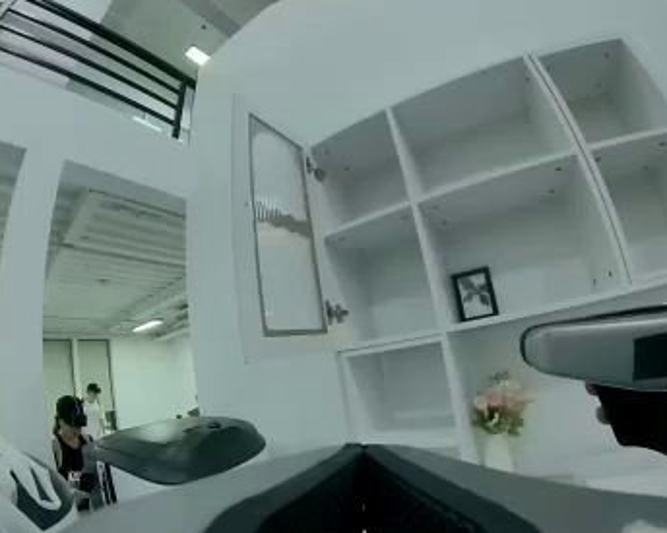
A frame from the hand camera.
Measured from the camera, the farther of the point at column 303, row 415 and the point at column 233, row 150 is the point at column 303, row 415.
The distance between the lens and the point at column 456, row 258 is 0.834 m.
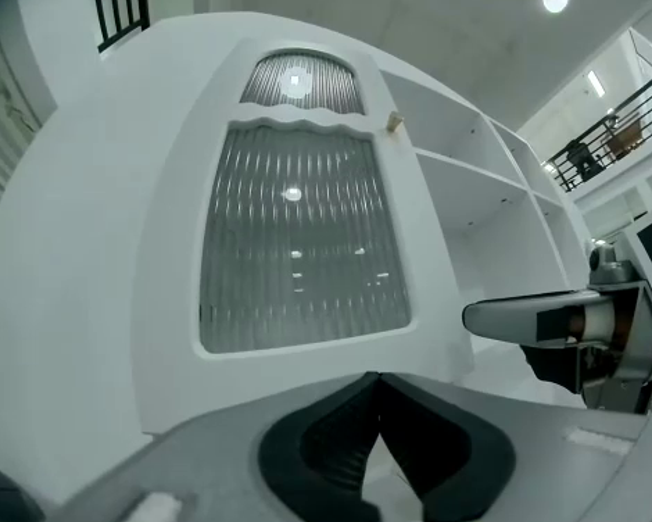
Measured from the camera, the farther of the point at column 222, row 190 and the point at column 246, row 321 is the point at column 222, row 190.
The distance between the lens and the point at column 544, row 135 is 2.597 m.
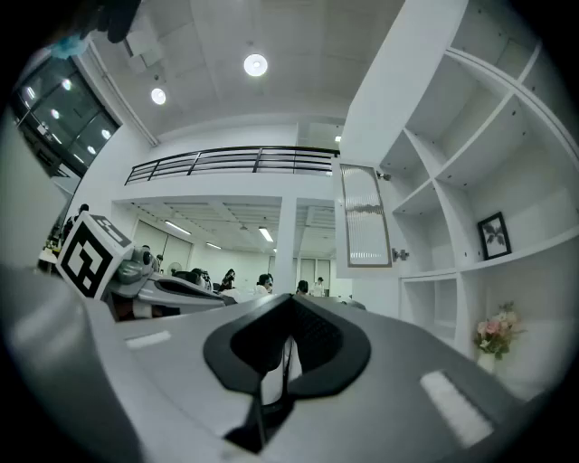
Measured from the camera, the farther of the point at column 308, row 106 and the point at column 330, row 205 is the point at column 308, row 106.
The distance between the lens and the point at column 278, row 214 is 2.907 m.
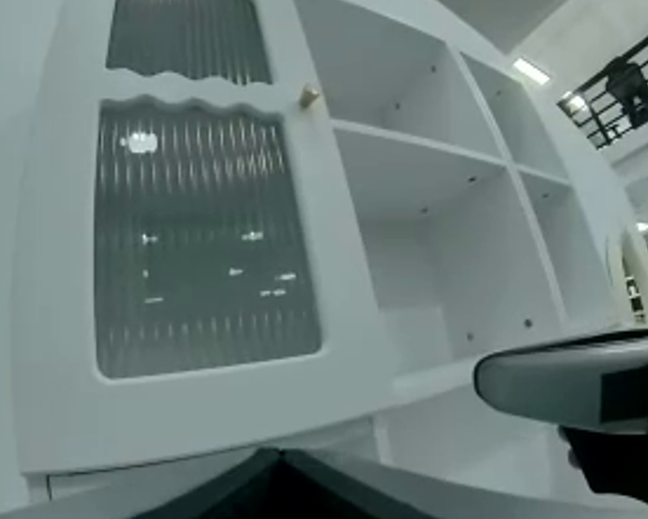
Measured from the camera, the farther of the point at column 383, row 351 and the point at column 541, row 282 is the point at column 541, row 282.
The distance between the lens and the point at column 440, row 430 is 0.615 m.
